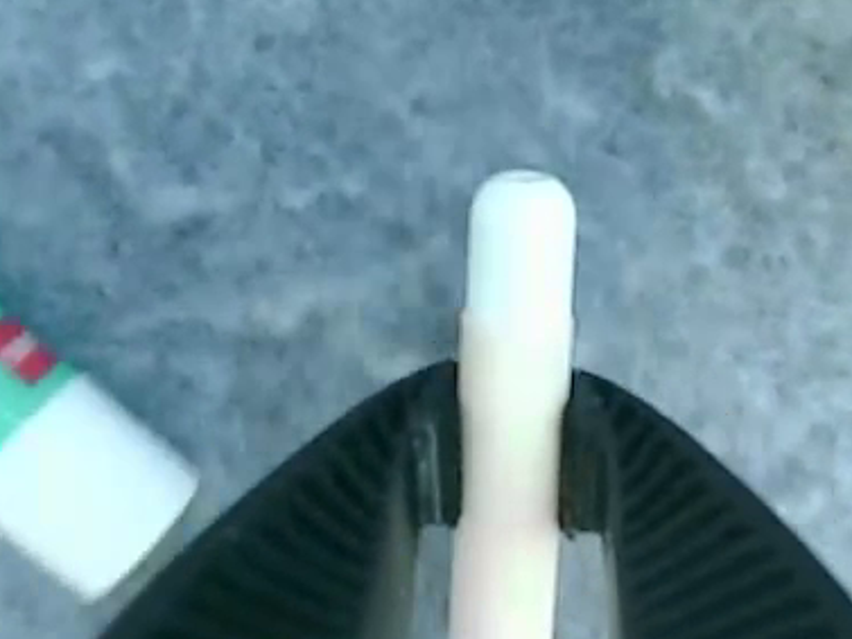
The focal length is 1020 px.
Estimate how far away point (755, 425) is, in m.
0.14
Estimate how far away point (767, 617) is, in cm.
8.8
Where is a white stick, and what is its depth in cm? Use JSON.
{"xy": [518, 301], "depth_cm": 11.8}
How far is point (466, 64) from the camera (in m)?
0.13
